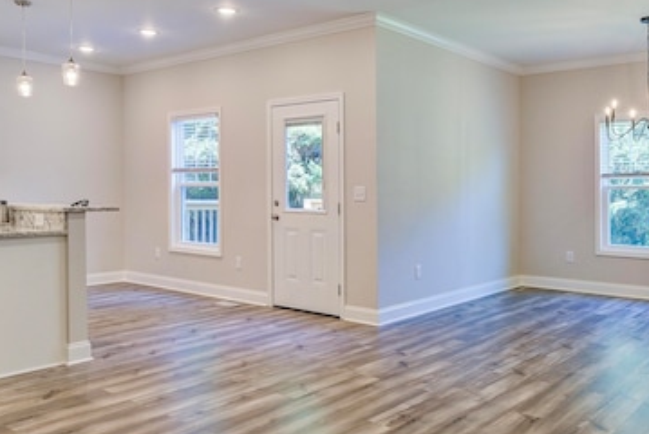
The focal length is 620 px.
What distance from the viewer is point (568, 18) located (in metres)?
5.43

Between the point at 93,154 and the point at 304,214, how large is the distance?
340 centimetres

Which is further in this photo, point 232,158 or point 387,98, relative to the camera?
point 232,158

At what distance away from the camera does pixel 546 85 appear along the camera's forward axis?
754cm

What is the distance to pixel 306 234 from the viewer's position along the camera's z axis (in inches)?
242

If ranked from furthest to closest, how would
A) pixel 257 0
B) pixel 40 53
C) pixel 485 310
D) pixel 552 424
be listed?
1. pixel 40 53
2. pixel 485 310
3. pixel 257 0
4. pixel 552 424

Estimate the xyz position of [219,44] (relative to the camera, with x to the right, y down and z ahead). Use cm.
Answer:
(-113, -189, 681)

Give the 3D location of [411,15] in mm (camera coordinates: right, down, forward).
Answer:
(791, -1822, 5492)

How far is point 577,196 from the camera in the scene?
7.32m

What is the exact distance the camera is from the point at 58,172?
7.72 metres

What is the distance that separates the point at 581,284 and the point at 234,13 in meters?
5.04

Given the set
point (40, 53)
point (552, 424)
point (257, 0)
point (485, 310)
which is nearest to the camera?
point (552, 424)

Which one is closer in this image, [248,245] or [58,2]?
[58,2]

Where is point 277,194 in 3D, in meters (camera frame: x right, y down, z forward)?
(-0.47, -0.24, 6.40)

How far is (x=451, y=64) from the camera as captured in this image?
6.51 meters

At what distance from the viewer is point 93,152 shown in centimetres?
804

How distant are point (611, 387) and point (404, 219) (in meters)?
2.59

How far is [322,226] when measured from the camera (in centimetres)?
601

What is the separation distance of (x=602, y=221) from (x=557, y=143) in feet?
3.61

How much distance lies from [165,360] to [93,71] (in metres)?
4.88

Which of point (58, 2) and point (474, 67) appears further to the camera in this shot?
point (474, 67)

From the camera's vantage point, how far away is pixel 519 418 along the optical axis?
10.8ft

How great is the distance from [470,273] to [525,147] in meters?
2.02
